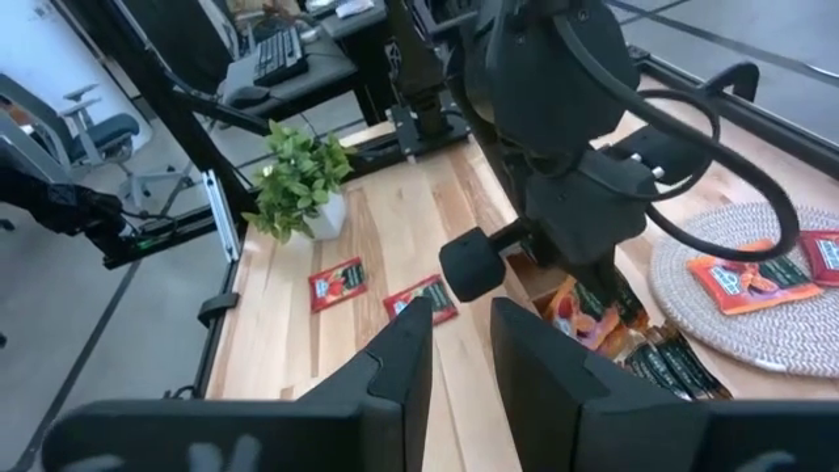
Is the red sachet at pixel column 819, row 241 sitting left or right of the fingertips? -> right
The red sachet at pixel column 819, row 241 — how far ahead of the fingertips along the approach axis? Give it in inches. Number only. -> 10.0
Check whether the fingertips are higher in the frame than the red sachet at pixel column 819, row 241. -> no
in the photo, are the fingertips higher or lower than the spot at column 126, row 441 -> higher
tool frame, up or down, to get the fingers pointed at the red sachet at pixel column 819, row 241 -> down
